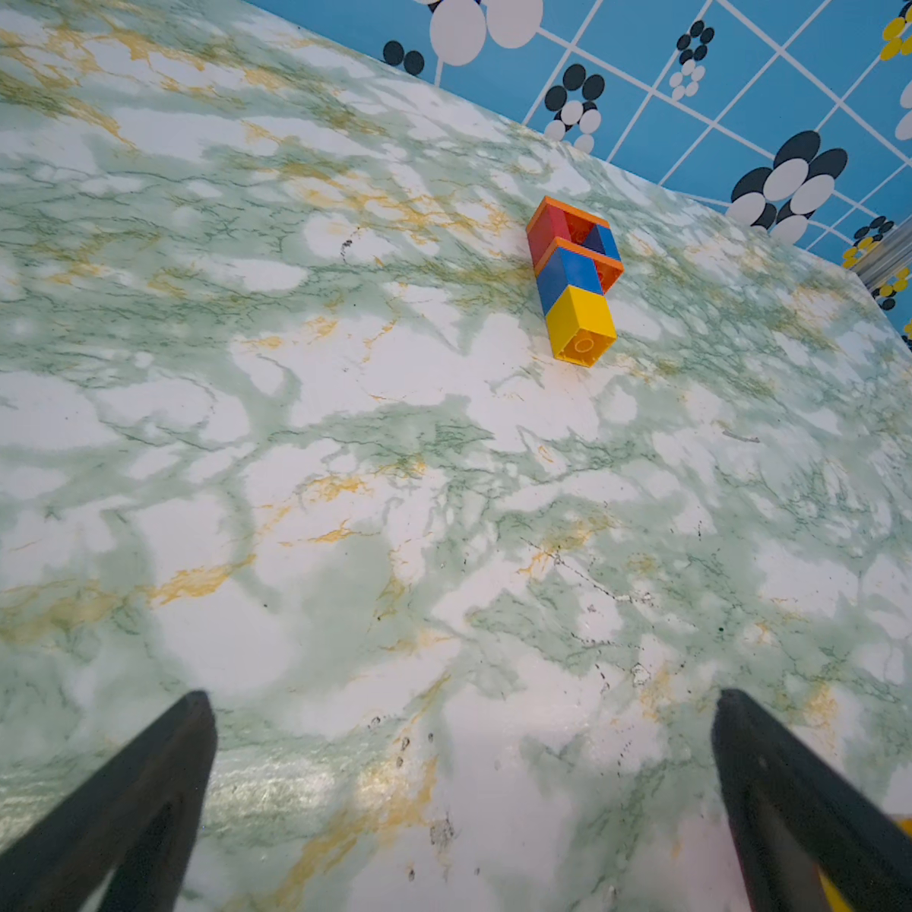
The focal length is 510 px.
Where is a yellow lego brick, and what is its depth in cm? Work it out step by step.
Location: (578, 318)
Edges: (548, 332), (611, 320)
Size in pixels = sqrt((611 - 548)^2 + (332 - 320)^2) = 64 px
True size ≈ 4.3 cm
Distance from the camera = focal length * true size / size in pixels = 510 * 4.3 / 64 = 34.3 cm
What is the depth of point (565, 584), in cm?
26.8
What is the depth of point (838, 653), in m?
0.33
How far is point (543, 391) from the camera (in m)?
0.34
